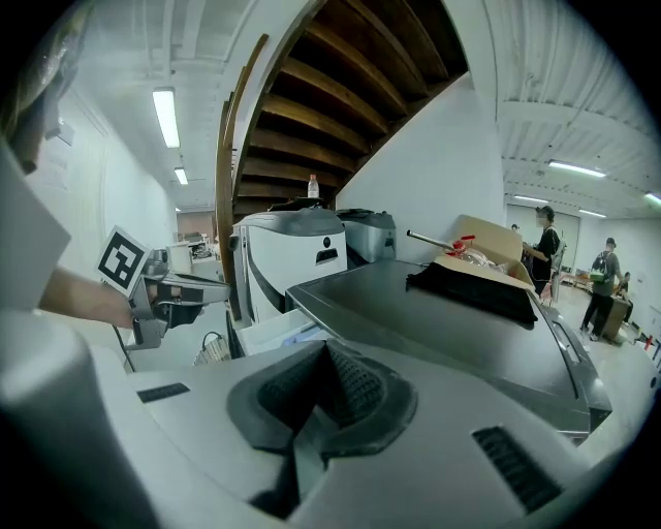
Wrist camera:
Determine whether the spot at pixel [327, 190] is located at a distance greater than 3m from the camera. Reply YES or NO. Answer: NO.
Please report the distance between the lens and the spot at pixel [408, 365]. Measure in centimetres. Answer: 6.7cm.
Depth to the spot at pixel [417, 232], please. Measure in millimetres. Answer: 1329mm.
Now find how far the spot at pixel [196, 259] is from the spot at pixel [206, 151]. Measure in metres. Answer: 3.364m.
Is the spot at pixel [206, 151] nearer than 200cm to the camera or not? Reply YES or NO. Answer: NO.
